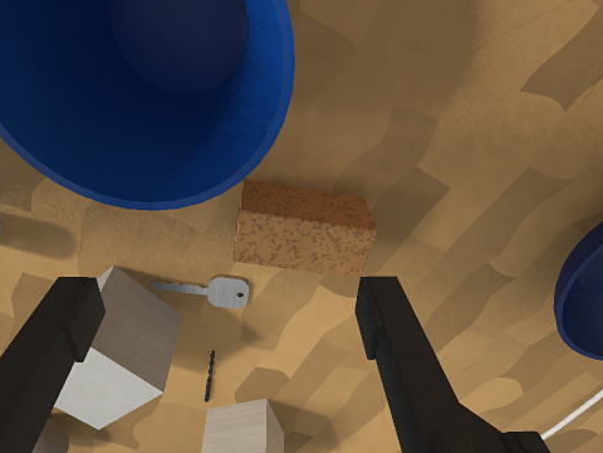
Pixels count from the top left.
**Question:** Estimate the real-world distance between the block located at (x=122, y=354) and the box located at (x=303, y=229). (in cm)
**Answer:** 11.2

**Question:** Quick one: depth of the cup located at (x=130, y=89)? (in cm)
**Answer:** 15.9

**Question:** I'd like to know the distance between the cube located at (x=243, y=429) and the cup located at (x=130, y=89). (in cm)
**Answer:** 23.9

